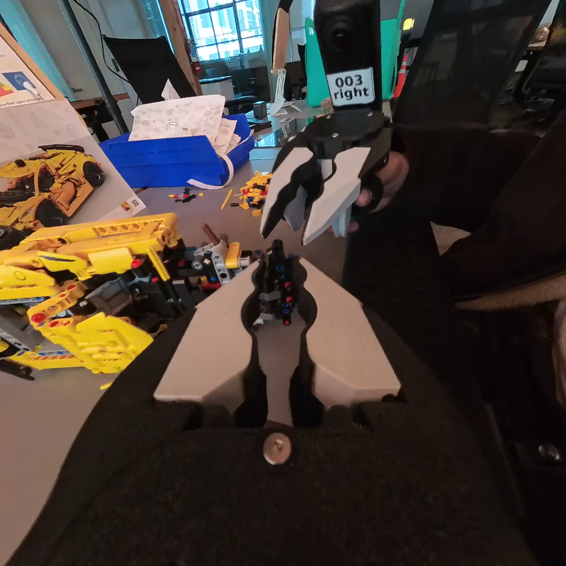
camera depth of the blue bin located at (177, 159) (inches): 20.2
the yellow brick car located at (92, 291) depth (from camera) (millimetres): 166
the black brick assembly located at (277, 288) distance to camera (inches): 6.9
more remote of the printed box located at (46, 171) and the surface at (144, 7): surface at (144, 7)
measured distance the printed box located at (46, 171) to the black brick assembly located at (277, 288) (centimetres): 43.3
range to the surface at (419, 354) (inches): 6.9
